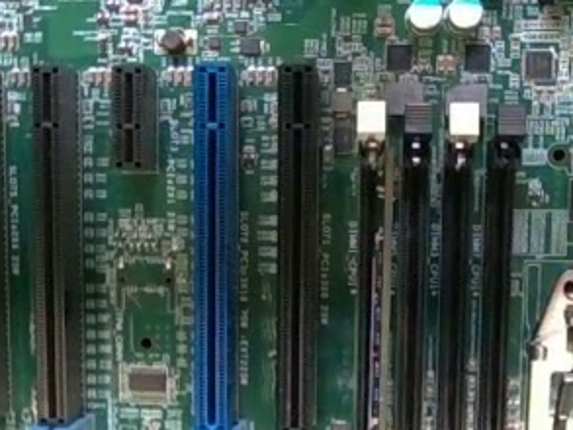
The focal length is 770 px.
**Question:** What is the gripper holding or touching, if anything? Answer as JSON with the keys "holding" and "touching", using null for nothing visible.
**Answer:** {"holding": null, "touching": null}

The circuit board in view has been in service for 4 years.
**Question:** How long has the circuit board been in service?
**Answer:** 4 years

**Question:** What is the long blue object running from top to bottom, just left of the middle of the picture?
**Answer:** It is a blue expansion card slot.

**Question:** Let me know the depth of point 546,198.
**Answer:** It's about 0.187 m away.

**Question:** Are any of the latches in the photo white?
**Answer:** Yes, two of the latches are white.

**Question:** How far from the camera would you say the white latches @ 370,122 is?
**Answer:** 0.173 m or so.

